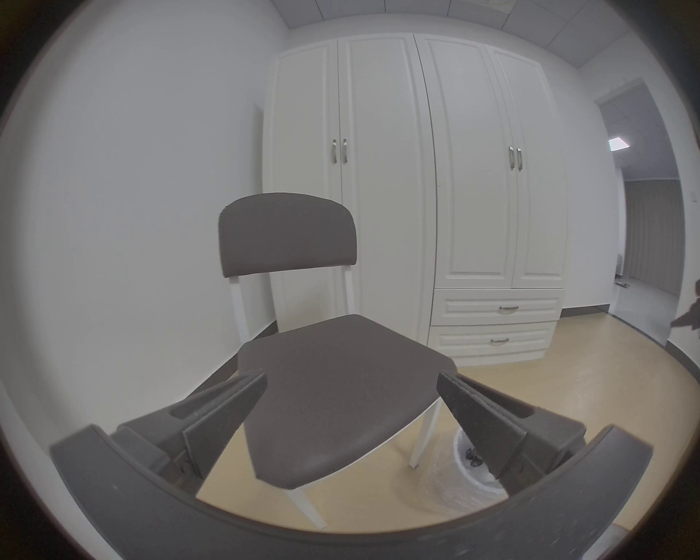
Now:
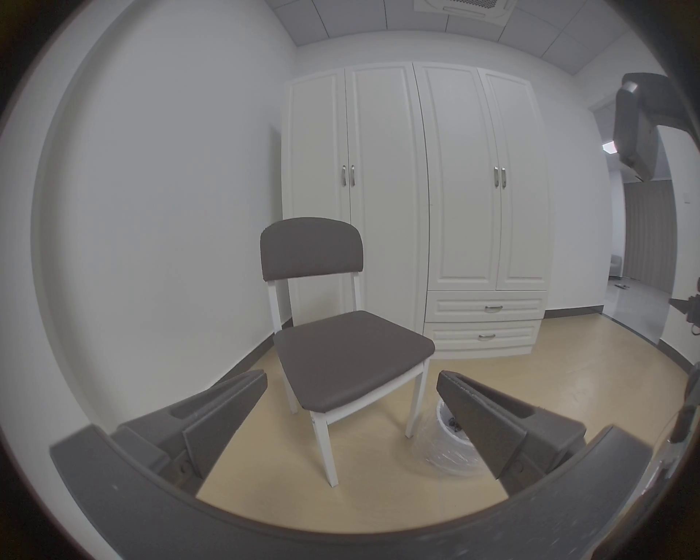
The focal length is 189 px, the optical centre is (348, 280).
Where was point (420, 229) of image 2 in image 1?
[426, 215]
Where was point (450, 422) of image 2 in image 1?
[467, 455]
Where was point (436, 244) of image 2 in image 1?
[444, 233]
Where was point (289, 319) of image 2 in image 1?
[271, 324]
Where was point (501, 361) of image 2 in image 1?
[513, 367]
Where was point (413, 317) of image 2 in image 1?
[417, 320]
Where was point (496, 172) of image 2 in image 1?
[511, 152]
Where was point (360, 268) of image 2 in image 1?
[353, 260]
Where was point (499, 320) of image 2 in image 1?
[513, 322]
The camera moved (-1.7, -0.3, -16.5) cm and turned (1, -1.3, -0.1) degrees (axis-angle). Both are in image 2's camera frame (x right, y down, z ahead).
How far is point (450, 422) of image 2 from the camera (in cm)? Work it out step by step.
Match in image 1: (467, 455)
Lens distortion: too large to triangulate
Depth by eye ≈ 47.1 cm
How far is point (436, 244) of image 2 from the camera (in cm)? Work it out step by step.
Match in image 1: (444, 233)
Lens distortion: too large to triangulate
Depth by eye ≈ 89.4 cm
